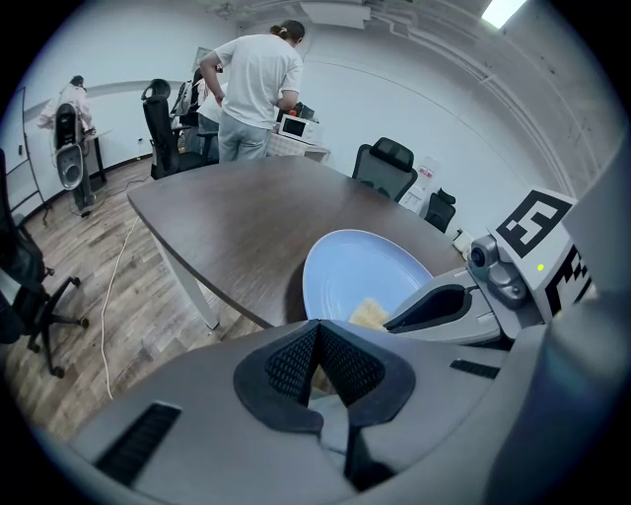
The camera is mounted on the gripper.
What is the Euclidean distance between the spot at 347,173 and the spot at 313,259 in m? Just the number.
Answer: 2.760
Give me the depth of the spot at 313,259. Use m. Just the number.
Answer: 0.175
Need the farther of the spot at 290,227 and the spot at 347,173 from the camera.
Answer: spot at 347,173
Need depth of the spot at 284,275 from the camera. Use m. Just the number.
Answer: 0.185
Report the depth value at the spot at 428,155. Use m. Just the number.
Answer: 1.901
Estimate, in the real 3D scene, the distance from the spot at 410,215 to the spot at 284,275. Use m. Just the number.
Answer: 0.711
